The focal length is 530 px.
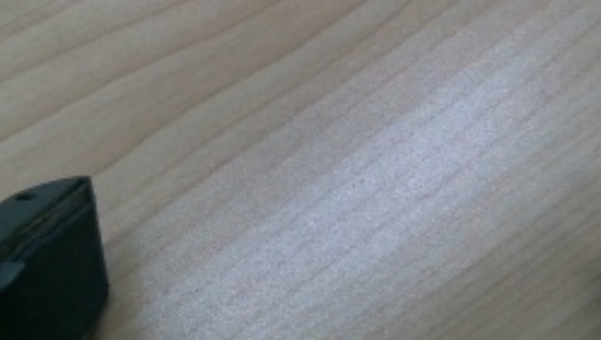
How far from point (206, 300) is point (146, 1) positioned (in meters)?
0.073

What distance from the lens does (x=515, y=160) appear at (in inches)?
4.13

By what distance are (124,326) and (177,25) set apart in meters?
0.068

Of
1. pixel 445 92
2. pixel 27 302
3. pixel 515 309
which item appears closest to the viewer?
pixel 27 302

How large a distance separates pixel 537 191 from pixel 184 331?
0.237 feet

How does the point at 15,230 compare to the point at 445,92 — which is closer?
the point at 15,230

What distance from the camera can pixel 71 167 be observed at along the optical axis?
10.8 cm

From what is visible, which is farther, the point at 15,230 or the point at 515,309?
the point at 515,309

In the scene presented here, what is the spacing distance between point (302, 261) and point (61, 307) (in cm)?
4.1

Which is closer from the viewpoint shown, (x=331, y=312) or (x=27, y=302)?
(x=27, y=302)

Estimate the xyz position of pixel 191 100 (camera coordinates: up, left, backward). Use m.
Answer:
(0.015, 0.023, -0.114)

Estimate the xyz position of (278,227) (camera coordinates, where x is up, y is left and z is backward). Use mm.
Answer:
(-11, 4, -100)

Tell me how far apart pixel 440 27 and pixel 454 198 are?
43 millimetres

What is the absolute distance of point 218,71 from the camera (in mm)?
117

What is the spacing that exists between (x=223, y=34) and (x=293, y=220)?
0.157 ft

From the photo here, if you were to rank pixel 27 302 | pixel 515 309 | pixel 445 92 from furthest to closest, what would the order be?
pixel 445 92, pixel 515 309, pixel 27 302

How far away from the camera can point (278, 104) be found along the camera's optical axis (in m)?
0.113

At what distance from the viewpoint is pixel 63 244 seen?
7.4 cm

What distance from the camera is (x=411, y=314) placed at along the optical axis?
9.2 centimetres

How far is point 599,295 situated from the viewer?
92mm

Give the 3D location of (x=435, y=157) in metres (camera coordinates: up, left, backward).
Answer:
(0.002, -0.028, -0.106)

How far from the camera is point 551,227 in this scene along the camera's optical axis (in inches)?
3.86

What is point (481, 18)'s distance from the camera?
4.78 inches
